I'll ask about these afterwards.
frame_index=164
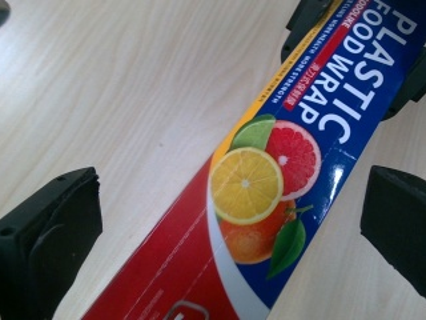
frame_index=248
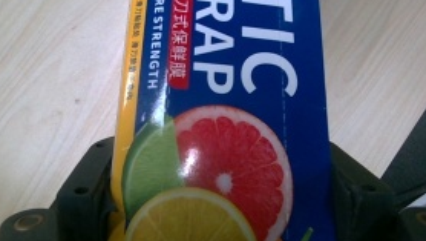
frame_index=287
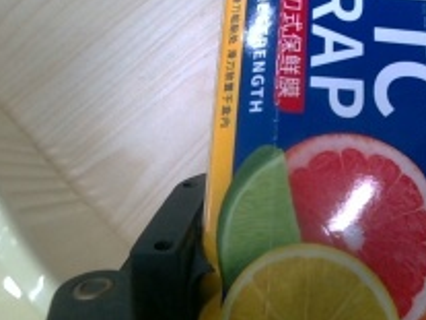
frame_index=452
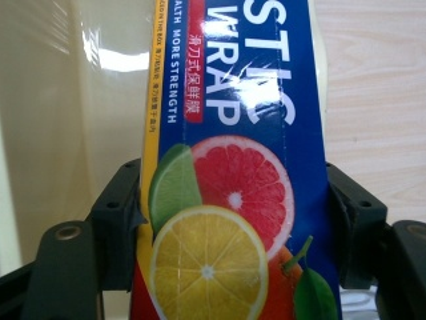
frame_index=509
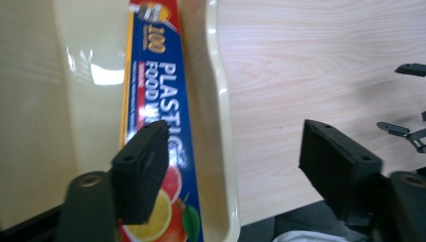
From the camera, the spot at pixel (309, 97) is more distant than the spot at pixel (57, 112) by 15.0 cm.
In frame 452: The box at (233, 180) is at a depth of 8.4 cm.
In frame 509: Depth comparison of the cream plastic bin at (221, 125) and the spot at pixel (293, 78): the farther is the spot at pixel (293, 78).
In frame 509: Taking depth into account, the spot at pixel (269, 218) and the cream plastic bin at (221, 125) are 41.0 cm apart.
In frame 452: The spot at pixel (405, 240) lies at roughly 6.8 cm from the camera.
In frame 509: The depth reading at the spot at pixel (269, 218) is 49.3 cm.
